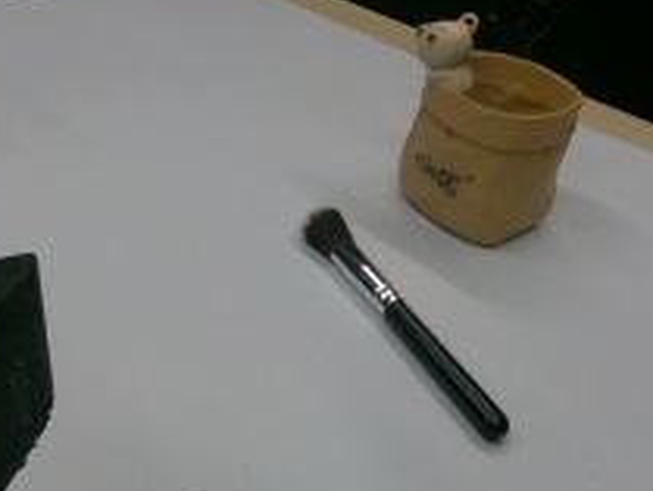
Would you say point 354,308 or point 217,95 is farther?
point 217,95

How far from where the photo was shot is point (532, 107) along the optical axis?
0.36m

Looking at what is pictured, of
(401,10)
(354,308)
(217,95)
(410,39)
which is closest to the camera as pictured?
(354,308)

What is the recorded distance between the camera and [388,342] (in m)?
0.29

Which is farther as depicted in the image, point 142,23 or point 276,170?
point 142,23

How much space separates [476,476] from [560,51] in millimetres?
2086

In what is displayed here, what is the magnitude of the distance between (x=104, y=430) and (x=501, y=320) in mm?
177

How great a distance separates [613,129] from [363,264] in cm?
31.2

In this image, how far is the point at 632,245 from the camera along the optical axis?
1.211 ft

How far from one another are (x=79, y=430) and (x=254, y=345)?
7.7 cm

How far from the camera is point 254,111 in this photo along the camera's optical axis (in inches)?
18.19

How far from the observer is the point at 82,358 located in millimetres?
273

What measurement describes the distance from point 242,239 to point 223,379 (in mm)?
94

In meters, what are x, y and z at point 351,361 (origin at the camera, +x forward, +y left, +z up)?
(0.285, -0.010, -0.048)

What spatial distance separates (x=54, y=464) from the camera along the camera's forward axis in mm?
233

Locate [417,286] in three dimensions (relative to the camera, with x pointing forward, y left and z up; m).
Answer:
(0.328, -0.044, -0.019)

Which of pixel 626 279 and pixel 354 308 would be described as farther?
pixel 626 279

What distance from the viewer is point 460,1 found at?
1.81 metres

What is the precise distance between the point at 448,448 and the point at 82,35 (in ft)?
1.48

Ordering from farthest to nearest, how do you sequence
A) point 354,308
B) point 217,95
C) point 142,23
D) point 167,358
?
point 142,23
point 217,95
point 354,308
point 167,358

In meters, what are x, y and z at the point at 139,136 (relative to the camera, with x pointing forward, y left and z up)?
(0.423, 0.117, 0.069)

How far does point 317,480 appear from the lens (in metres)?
0.24

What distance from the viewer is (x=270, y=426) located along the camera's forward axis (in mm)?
254
